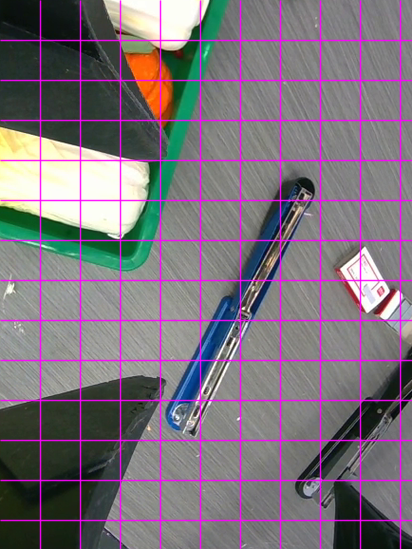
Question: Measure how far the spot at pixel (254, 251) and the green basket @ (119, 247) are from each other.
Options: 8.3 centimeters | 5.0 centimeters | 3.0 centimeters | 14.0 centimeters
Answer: 14.0 centimeters

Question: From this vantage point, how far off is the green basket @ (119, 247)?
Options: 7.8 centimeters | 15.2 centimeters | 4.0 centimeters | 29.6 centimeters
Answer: 29.6 centimeters

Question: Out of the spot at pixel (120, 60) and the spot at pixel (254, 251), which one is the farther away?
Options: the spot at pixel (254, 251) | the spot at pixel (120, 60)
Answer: the spot at pixel (254, 251)

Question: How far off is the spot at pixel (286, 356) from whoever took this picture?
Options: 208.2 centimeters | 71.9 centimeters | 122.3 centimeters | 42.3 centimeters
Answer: 42.3 centimeters

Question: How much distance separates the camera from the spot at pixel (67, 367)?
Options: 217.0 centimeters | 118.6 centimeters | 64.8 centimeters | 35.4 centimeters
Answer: 35.4 centimeters

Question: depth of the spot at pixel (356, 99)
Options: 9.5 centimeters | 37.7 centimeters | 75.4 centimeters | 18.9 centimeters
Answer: 37.7 centimeters

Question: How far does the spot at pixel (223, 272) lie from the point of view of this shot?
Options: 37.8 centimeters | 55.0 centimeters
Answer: 37.8 centimeters

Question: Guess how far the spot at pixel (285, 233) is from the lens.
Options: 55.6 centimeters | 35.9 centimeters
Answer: 35.9 centimeters

